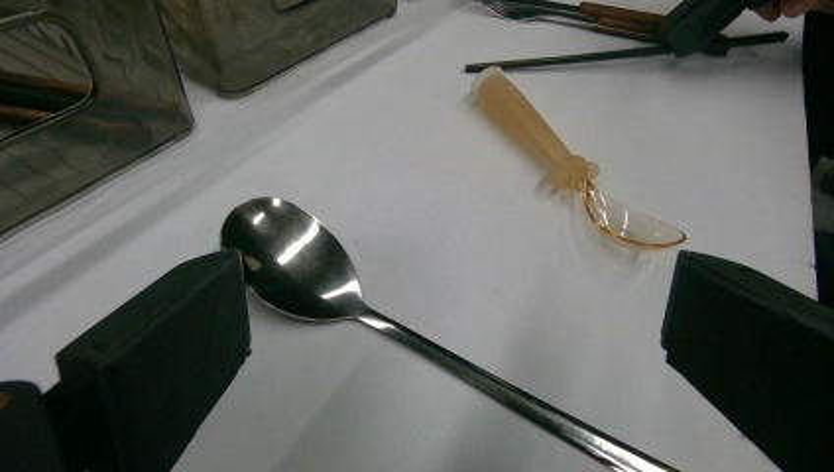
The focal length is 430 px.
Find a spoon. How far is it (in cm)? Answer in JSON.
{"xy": [626, 225], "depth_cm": 18.8}
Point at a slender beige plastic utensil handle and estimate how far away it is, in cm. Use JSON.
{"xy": [508, 109], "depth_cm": 21.7}
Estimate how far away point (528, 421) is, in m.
0.128
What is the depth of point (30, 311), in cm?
13.2
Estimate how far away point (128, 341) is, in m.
0.055
